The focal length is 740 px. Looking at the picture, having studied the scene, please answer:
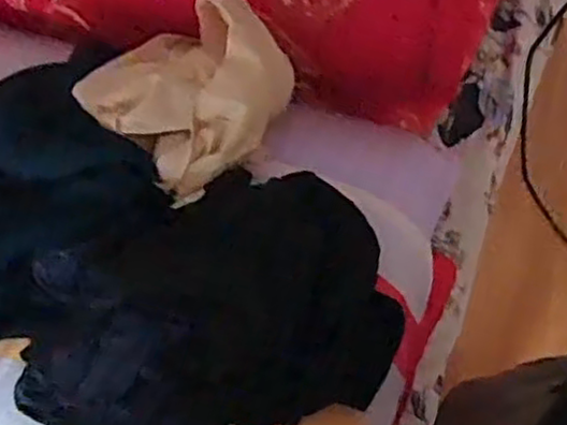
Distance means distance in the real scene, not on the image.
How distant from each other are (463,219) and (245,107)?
48.1 centimetres

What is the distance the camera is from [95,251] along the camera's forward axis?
0.640m

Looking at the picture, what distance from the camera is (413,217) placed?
757mm

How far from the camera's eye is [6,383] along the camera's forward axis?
651mm

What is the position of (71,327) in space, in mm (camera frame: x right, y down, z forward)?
(-170, 96, 630)

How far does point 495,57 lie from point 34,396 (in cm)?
77.7

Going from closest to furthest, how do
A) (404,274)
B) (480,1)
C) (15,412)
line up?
(15,412), (404,274), (480,1)

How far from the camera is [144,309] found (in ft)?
2.029

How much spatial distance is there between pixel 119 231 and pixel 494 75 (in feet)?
2.115

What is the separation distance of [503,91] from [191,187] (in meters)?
0.578

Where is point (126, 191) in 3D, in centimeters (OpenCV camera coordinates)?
(-13.0, -1.6, 65.8)

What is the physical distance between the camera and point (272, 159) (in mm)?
736

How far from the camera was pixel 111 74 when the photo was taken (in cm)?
68.5

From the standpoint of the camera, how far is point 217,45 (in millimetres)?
700

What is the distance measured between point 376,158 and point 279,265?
0.720 feet

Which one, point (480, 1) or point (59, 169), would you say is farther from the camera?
point (480, 1)

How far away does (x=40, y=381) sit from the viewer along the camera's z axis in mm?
630

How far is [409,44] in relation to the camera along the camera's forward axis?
0.898 meters

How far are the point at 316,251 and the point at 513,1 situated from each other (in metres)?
0.667

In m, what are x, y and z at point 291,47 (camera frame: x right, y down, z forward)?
(0.013, -0.172, 0.801)

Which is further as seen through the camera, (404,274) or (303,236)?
(404,274)

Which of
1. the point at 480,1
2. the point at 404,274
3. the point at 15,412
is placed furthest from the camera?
the point at 480,1
